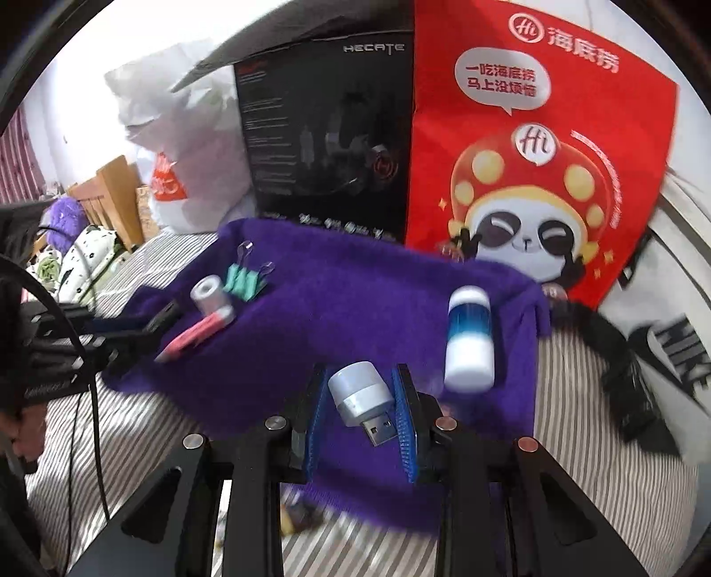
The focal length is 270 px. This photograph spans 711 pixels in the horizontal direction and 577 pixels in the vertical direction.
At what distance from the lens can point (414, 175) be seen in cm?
22.0

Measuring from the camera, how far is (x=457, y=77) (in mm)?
143

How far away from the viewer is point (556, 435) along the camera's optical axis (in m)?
0.153

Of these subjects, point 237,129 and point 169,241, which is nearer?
point 237,129

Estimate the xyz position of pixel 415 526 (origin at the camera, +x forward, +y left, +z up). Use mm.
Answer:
(120, -33, -135)

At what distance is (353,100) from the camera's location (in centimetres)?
19.9

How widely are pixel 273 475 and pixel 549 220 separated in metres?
0.246

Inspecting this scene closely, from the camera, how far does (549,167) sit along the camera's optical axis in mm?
156

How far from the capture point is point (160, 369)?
0.629 ft

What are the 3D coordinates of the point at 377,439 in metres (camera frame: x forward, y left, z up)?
(0.102, -0.007, -0.057)

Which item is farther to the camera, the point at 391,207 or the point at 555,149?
the point at 391,207

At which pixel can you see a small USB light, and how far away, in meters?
(362,394), 0.101 meters

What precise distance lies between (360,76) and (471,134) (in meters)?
0.110

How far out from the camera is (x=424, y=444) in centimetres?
6.8

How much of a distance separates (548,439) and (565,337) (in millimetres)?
112

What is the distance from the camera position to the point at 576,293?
0.696 ft

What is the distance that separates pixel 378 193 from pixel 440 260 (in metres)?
0.095

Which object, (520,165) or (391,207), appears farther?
(391,207)
